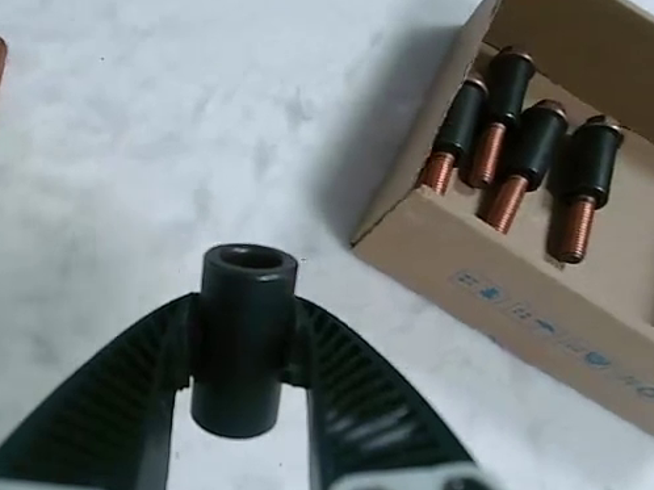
[request] Could you estimate how far the black sleeve at (240, 347) is from the camera?
[1] 38 mm
[2] 222 mm
[3] 69 mm
[4] 124 mm
[reply] 4
[request] Jaw opening for the black sleeve at (240, 347)?
[reply] 21 mm.
[request] The black sleeve at (240, 347) — real length?
[1] 42 mm
[2] 75 mm
[reply] 1
